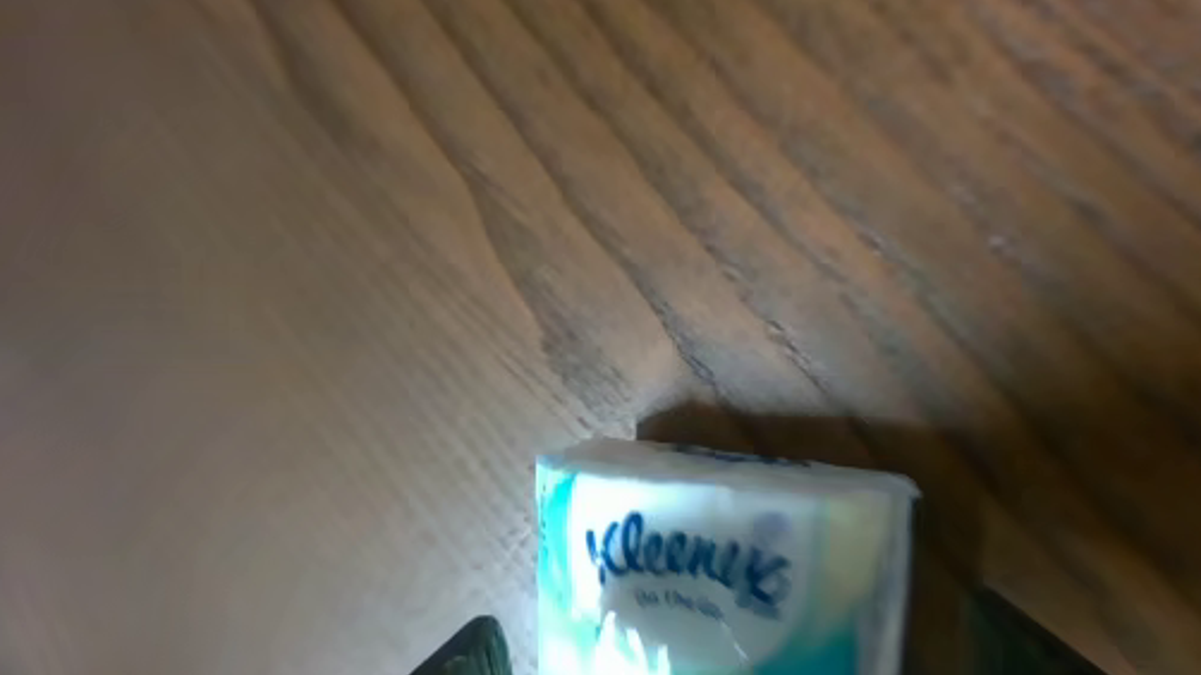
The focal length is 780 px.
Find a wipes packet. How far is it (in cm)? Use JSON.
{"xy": [723, 556], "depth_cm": 9.9}
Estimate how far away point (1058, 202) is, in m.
0.109
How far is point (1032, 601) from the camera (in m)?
0.113
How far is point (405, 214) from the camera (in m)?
0.155
